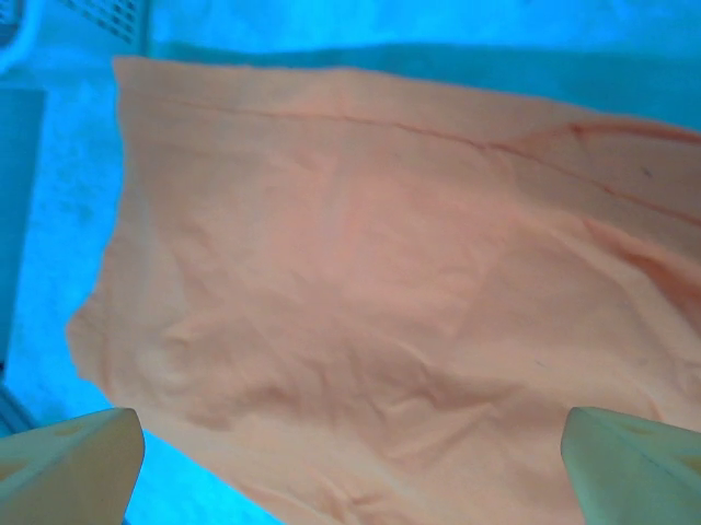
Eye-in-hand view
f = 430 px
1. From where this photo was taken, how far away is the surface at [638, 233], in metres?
0.164 metres
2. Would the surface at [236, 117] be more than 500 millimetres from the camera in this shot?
nope
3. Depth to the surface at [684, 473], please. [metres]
0.064 metres
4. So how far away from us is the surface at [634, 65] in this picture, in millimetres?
187 millimetres
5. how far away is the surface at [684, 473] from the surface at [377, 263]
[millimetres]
179 millimetres
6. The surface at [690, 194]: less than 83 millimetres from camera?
nope
